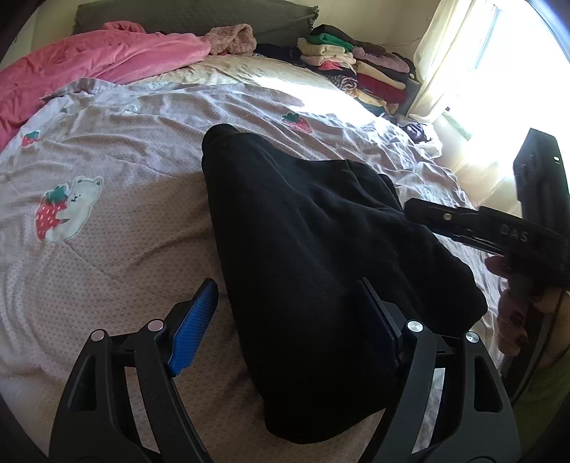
Point to the strawberry-print bedsheet.

(x=125, y=232)

Give the pixel coordinates of a black garment.

(x=303, y=249)

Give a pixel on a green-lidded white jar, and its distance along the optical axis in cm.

I don't see the green-lidded white jar anywhere in the frame.

What's the camera depth reading for pixel (x=373, y=261)? Round it.

13 cm

